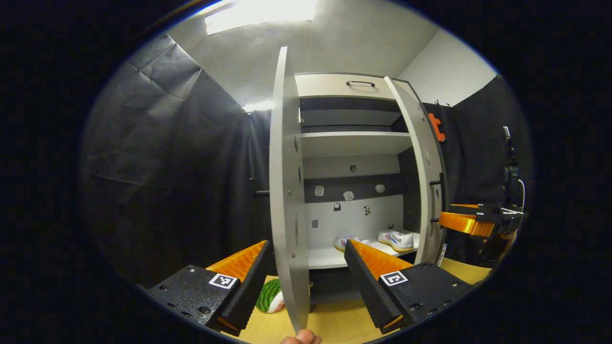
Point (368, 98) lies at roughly 0.463 m from the camera.
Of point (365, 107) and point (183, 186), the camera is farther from point (365, 107).
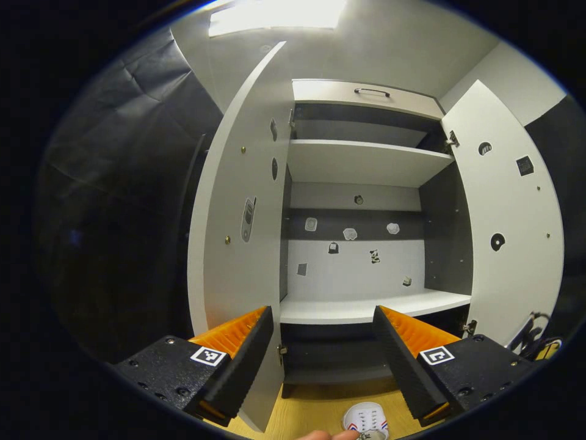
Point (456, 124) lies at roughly 0.331 m from the camera.
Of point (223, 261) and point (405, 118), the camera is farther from point (405, 118).
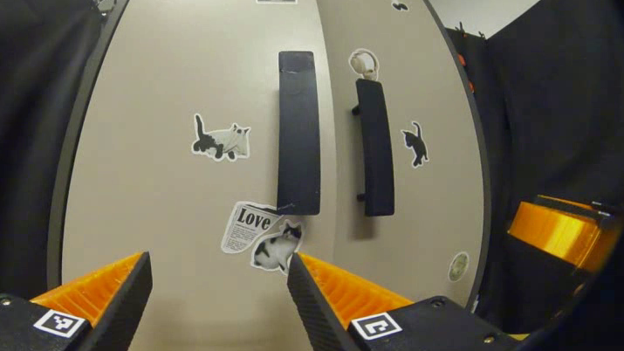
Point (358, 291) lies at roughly 0.117 m from the camera.
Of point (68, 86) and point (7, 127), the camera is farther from point (68, 86).
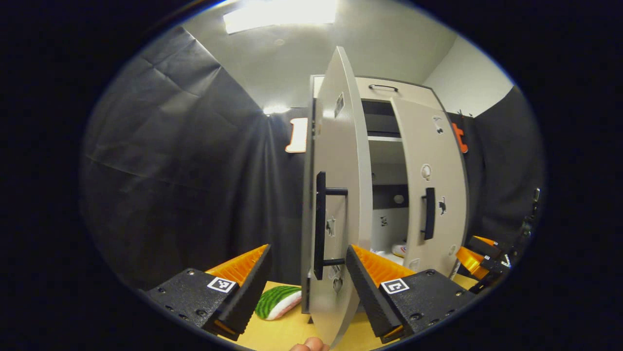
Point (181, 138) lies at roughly 0.377 m from the camera.
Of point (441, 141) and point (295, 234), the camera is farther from point (295, 234).
